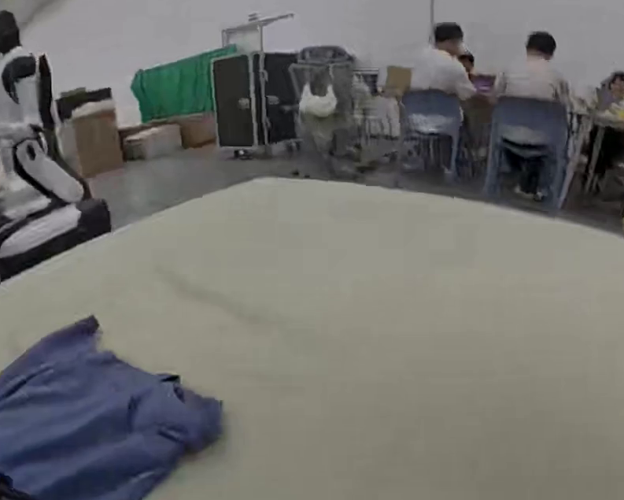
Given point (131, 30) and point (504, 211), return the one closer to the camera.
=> Checking point (131, 30) against point (504, 211), the one with less depth is point (504, 211).
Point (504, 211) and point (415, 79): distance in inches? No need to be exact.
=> Taking depth into account, point (504, 211) and point (415, 79) are 97 inches apart.
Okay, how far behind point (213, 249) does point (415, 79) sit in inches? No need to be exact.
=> In this image, point (415, 79) is behind point (213, 249) by roughly 91 inches.
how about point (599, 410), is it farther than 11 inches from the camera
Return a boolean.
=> true
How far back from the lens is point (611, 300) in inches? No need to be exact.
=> The distance between the lens and point (611, 300) is 23 inches.
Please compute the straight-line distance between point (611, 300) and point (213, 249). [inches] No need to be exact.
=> Between point (611, 300) and point (213, 249), the distance is 29 inches.
